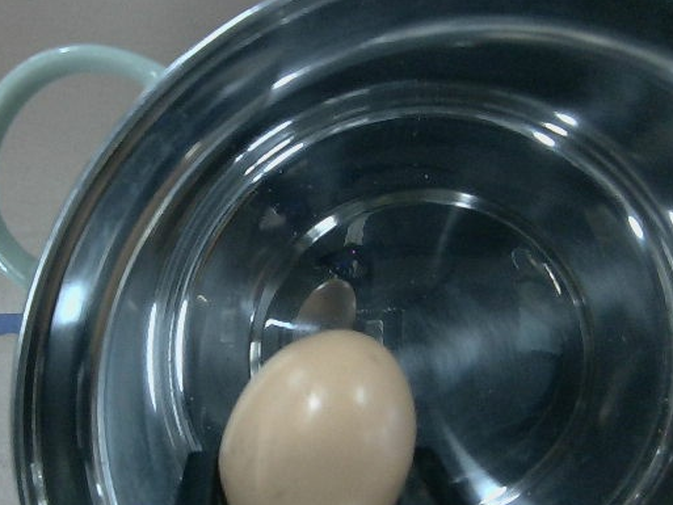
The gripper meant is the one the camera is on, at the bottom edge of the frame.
jaws-to-tan egg seen at x=316, y=453 translation - 0.1 cm right, 1.5 cm up and 1.4 cm back
